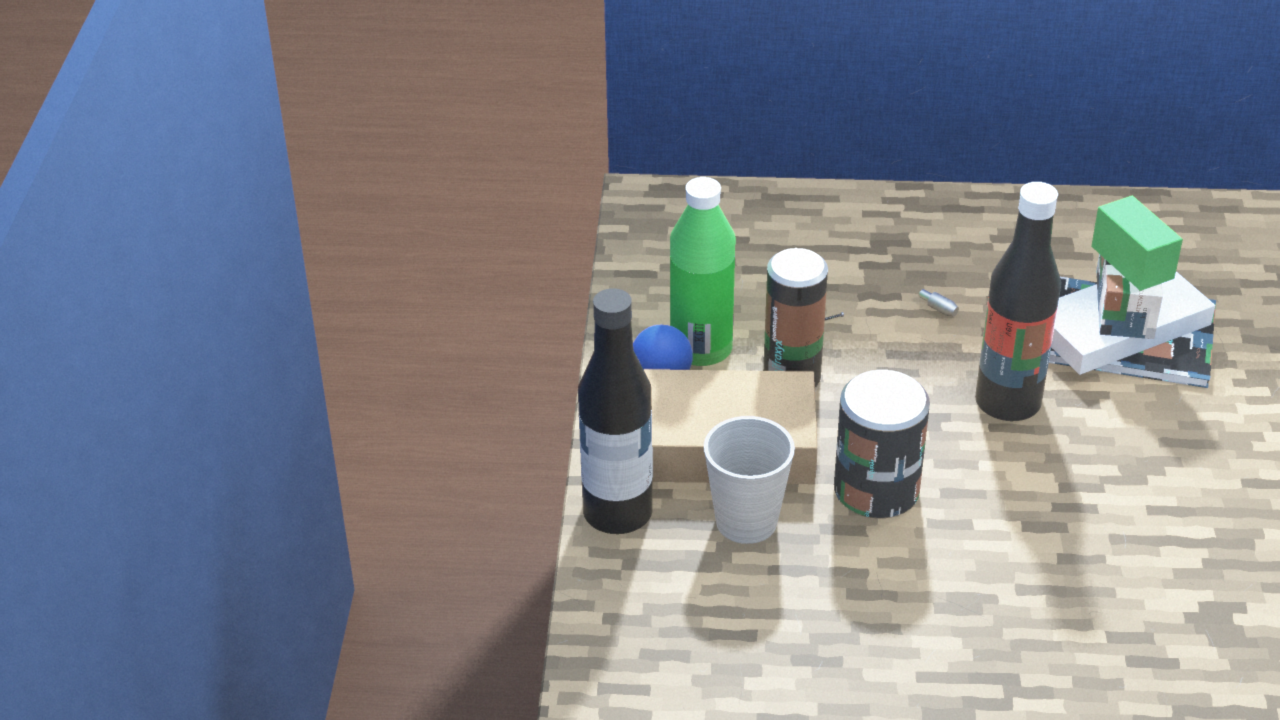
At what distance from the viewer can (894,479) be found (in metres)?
1.66

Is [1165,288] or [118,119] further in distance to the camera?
[1165,288]

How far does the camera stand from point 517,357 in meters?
2.89

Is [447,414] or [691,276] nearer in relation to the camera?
[691,276]

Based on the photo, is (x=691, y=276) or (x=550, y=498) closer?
(x=691, y=276)

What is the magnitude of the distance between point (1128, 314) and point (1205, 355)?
9.5 cm

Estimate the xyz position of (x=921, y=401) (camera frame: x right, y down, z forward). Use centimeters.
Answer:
(23.2, 3.4, 164.6)

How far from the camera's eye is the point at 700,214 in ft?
5.76

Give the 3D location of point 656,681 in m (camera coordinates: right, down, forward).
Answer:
(0.013, 0.252, 1.566)

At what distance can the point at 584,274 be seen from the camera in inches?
119.28

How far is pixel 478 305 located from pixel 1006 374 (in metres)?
1.35

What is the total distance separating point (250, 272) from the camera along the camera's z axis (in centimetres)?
196.2

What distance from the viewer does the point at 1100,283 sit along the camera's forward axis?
6.062 ft

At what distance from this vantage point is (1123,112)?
2.20 m

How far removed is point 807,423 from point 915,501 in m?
0.11

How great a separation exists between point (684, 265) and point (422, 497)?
990 millimetres

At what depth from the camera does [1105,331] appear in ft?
5.96
